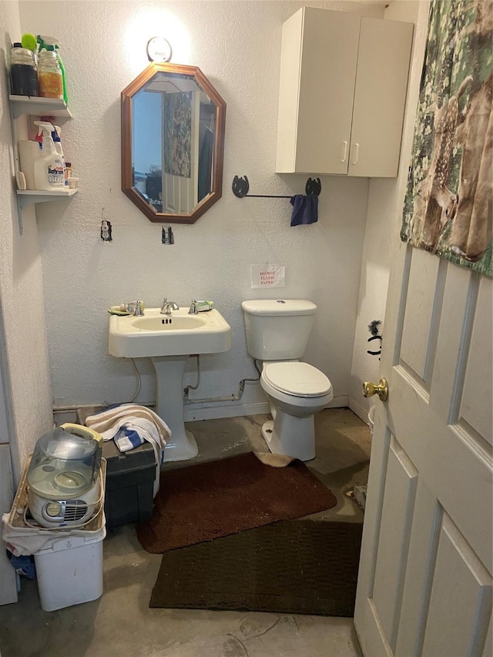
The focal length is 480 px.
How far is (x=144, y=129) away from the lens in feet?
7.80

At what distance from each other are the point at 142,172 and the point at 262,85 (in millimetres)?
774

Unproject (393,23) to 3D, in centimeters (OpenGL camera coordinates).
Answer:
(70, 146, -229)

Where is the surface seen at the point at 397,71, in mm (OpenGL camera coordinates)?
(738, 1260, -2355)

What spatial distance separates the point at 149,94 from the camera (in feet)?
7.68

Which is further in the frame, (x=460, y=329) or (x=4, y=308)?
(x=4, y=308)

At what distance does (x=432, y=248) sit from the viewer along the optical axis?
1.04 m

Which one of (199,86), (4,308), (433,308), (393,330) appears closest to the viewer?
(433,308)

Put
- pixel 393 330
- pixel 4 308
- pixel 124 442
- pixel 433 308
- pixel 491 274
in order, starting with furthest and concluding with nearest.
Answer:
pixel 124 442 → pixel 4 308 → pixel 393 330 → pixel 433 308 → pixel 491 274

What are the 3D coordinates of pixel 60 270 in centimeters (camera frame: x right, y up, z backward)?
(-96, 30, -248)

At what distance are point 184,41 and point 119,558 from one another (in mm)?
2360

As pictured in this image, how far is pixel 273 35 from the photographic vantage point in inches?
96.1

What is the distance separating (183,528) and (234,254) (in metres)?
1.45

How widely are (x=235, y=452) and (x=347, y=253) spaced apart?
4.42 ft

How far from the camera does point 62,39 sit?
2203 mm

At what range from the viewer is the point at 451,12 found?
0.97 m

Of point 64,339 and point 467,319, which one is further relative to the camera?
point 64,339

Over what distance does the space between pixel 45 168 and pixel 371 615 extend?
1.98 meters

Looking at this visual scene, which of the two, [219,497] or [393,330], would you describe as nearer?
[393,330]

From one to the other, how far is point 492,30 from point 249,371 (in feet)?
7.56

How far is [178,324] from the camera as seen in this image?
8.30 feet

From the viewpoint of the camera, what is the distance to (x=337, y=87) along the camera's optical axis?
2.33 metres

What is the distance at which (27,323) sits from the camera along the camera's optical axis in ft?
6.44
